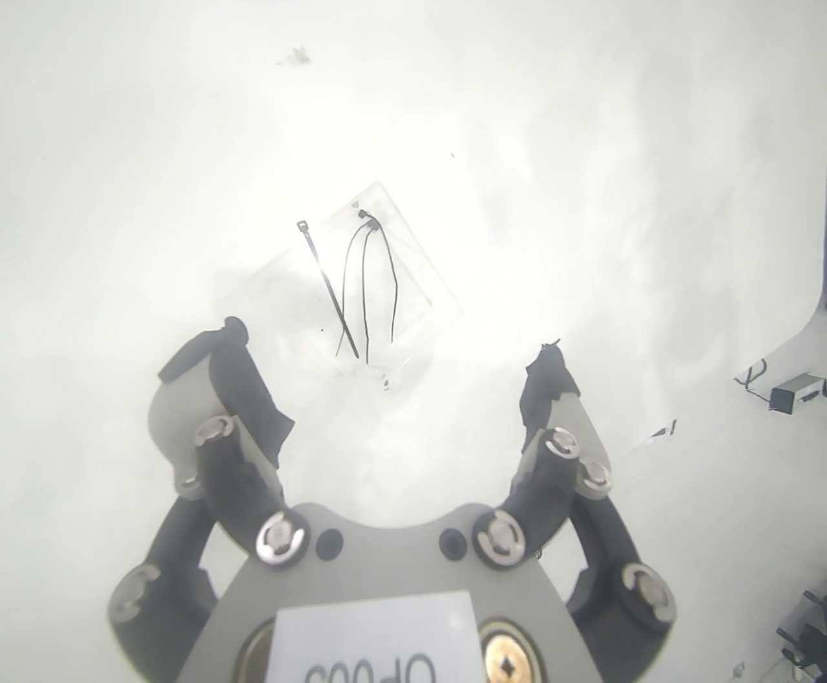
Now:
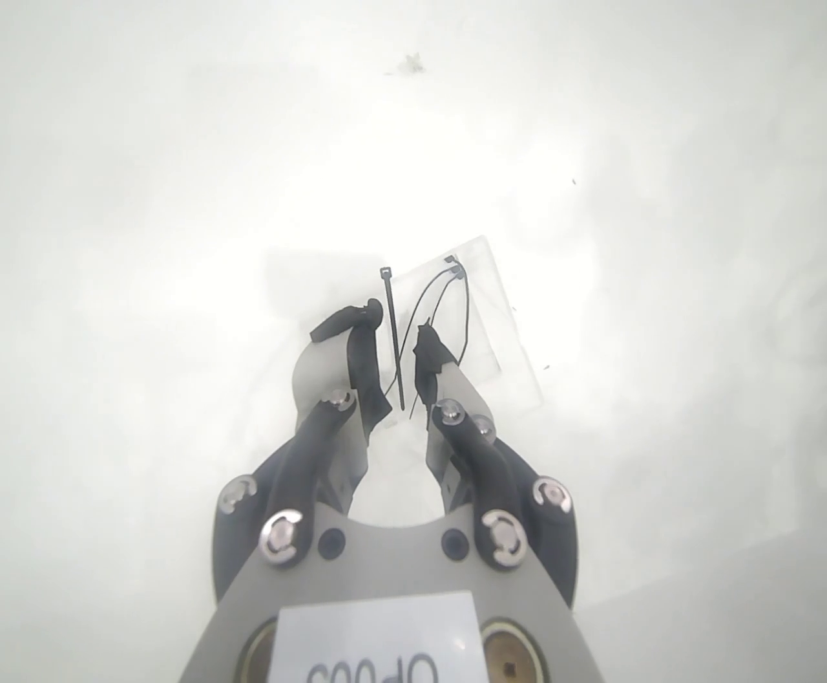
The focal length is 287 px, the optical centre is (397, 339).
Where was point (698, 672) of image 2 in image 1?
hidden
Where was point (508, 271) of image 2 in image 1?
[416, 220]
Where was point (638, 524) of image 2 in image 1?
hidden
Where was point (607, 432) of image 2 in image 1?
[524, 345]
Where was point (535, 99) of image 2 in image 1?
[408, 75]
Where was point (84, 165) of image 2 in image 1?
out of view
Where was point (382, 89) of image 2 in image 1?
[278, 75]
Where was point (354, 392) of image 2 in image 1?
moved
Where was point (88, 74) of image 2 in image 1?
out of view
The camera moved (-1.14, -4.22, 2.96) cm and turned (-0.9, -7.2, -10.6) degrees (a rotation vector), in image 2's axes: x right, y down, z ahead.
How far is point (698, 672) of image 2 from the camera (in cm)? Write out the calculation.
Match in image 1: hidden, so can't triangulate
Depth by eye ≈ 28.1 cm
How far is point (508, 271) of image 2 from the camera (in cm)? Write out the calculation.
Match in image 1: (416, 220)
Lens distortion: small
Without the rotation = (416, 220) rotated by (0.9, 7.2, 10.6) degrees = (476, 221)
Shift in y = 221 - 271 = -50 px
Pixels from centre = 221 - 339 = -118 px
Depth = (focal length * move down - pixels from centre * move ahead) / shift = (287 * (-4.22) - (-118) * 2.96) / (-50) = (-1211.14 - (-349.28)) / (-50) = -861.86 / (-50) = 17.2 cm
